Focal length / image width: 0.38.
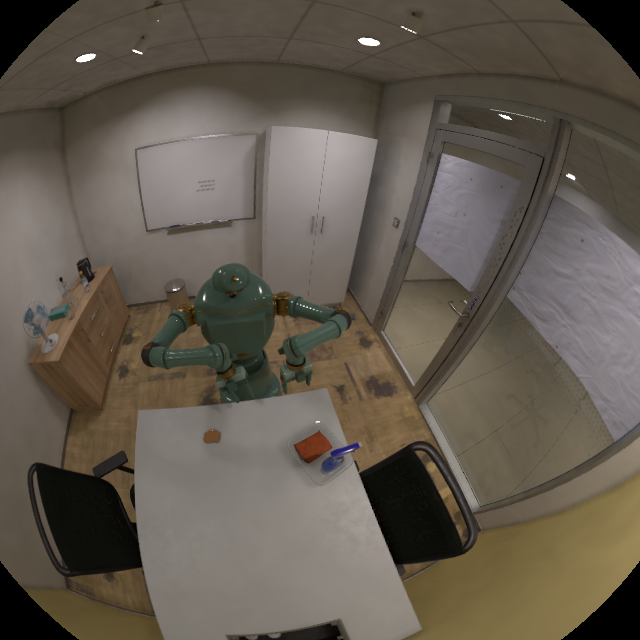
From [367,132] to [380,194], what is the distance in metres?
0.714

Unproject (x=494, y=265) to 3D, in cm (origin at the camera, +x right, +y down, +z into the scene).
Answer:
(101.6, -31.7, 112.7)

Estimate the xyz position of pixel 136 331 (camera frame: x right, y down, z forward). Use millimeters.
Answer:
(-2069, 130, 2176)

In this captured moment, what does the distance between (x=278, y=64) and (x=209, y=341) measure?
2379mm

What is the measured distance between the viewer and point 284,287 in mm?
2452

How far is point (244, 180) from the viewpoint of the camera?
77.86 inches

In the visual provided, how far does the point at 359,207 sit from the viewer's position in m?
2.058

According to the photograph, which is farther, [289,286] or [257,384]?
[289,286]

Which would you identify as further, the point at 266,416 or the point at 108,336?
the point at 108,336

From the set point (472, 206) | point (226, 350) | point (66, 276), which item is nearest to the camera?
point (226, 350)

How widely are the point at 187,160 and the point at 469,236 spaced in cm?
240.6

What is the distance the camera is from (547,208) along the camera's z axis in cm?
75.6

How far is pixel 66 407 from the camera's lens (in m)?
1.229

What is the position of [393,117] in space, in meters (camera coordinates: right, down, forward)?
(0.685, -1.888, 1.620)

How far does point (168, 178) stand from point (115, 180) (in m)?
0.602

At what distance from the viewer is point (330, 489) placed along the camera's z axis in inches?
31.75

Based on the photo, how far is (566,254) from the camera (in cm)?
72.2

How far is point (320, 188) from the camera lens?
1.841m

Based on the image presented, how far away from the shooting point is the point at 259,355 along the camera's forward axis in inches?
58.54

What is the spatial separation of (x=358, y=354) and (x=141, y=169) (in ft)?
9.329

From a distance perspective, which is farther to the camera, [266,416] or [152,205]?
[152,205]

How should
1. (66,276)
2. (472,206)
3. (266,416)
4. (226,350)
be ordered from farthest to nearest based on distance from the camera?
(66,276) → (472,206) → (266,416) → (226,350)

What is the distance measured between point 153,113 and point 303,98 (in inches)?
54.59
